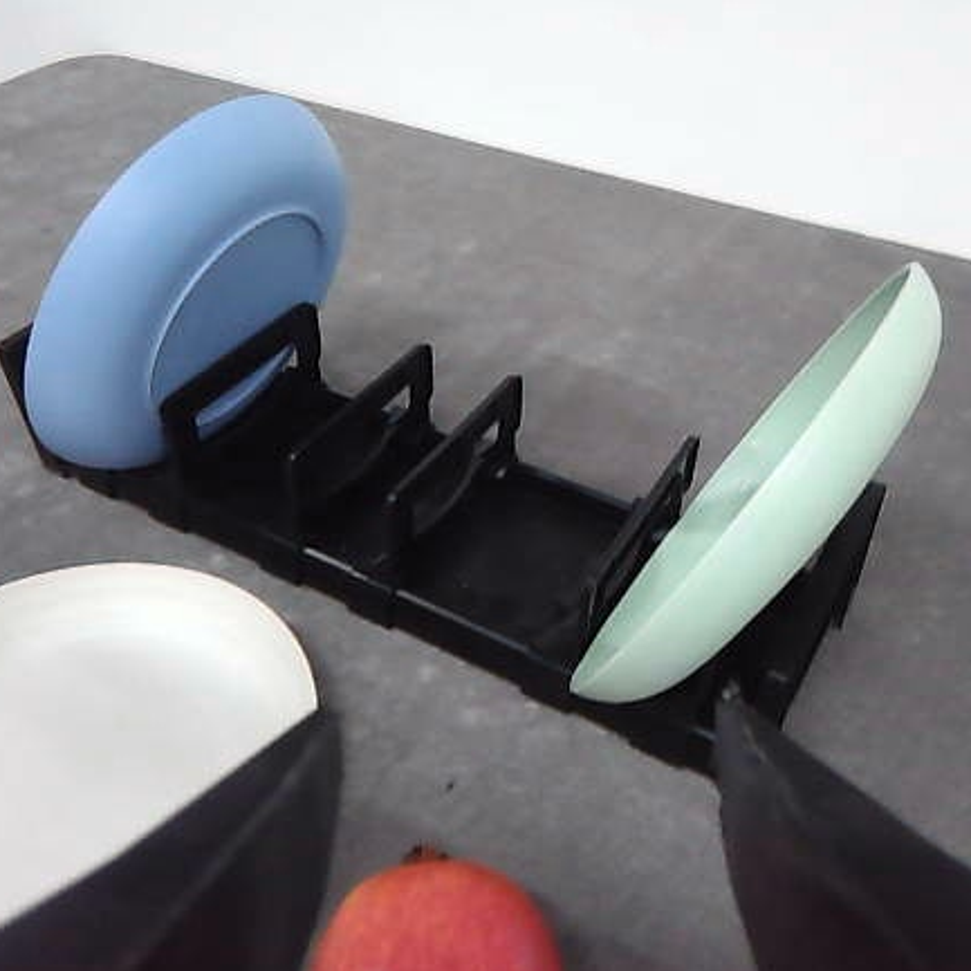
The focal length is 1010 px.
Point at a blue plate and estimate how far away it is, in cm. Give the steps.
Pixel: (220, 227)
Edges: (32, 424), (325, 135)
Apparent size = sqrt((325 - 32)^2 + (424 - 135)^2) = 412 px
True size: about 17.9 cm
Depth = focal length * true size / apparent size = 1010 * 17.9 / 412 = 43.9 cm
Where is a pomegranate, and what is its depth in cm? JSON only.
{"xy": [440, 947], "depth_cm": 28.1}
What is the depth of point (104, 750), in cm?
41.3
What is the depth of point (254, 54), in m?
0.91
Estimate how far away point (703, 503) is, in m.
0.42
